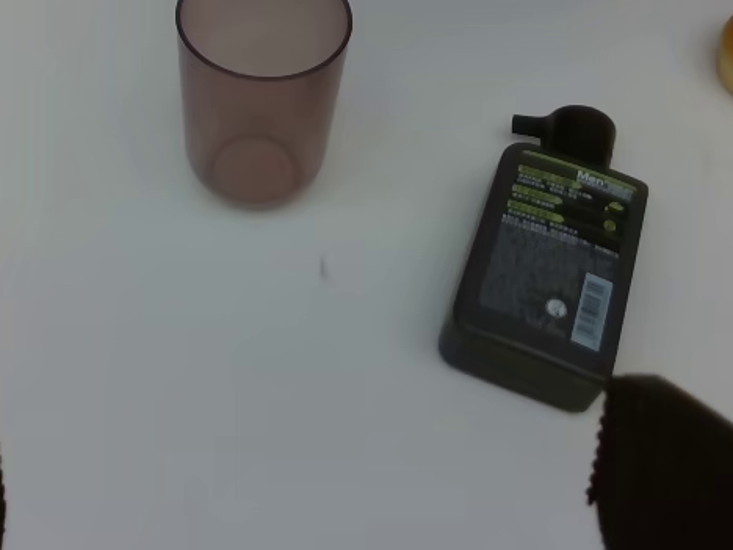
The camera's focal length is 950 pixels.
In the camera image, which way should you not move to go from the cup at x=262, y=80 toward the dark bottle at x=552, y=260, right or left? left
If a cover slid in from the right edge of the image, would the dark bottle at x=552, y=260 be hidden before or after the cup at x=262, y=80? before
